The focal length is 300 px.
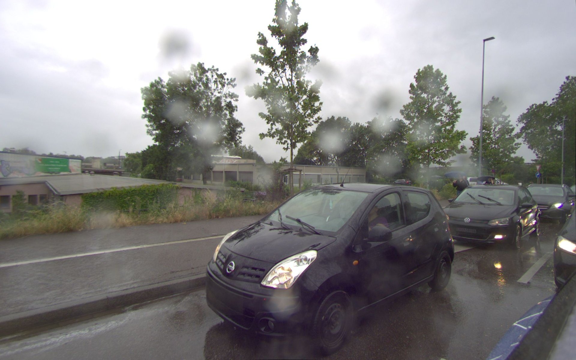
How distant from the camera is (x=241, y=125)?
38.5 metres

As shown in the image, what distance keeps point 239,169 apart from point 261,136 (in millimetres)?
38727

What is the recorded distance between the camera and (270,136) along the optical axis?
12132mm

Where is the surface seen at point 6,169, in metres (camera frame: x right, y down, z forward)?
(-39.22, -0.97, 42.07)

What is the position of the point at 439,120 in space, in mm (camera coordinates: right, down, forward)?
(10402, -3597, 19965)

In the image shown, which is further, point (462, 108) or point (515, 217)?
point (462, 108)

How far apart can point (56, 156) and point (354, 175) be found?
5329 centimetres

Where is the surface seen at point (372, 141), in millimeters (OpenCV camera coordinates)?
(19142, -7358, 64464)

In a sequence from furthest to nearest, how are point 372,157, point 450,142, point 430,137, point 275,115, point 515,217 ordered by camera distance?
1. point 372,157
2. point 430,137
3. point 450,142
4. point 275,115
5. point 515,217

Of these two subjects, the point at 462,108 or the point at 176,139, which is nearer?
the point at 462,108

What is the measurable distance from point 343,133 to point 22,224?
7090 cm

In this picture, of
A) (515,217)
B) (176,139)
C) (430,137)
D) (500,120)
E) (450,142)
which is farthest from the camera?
(176,139)

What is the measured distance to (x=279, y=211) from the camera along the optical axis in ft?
13.0

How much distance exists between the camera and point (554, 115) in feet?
152

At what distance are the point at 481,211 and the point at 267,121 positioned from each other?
8.61 m

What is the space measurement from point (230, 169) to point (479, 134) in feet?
122

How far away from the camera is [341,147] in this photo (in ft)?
238

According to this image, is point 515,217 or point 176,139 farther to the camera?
point 176,139

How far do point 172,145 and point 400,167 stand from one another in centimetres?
4805

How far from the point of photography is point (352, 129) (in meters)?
75.5

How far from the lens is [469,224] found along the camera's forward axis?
22.4 ft

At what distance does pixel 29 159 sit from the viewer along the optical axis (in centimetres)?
4363

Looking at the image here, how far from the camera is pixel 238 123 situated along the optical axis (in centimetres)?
3775
